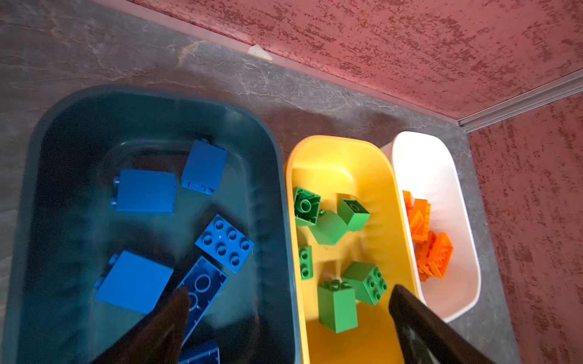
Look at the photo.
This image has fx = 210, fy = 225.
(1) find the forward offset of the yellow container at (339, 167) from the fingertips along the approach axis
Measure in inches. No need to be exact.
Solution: 9 inches
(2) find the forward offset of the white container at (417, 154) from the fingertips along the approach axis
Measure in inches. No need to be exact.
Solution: 11 inches
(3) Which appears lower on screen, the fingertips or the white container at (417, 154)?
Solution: the fingertips
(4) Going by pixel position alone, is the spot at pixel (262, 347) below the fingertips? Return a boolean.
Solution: true
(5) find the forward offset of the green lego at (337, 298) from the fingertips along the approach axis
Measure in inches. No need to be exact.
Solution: 3 inches
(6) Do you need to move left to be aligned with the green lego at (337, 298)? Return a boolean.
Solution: false
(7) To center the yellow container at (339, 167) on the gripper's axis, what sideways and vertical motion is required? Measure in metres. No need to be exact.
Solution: 0.08 metres to the right and 0.03 metres down
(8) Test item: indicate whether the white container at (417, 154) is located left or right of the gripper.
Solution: right
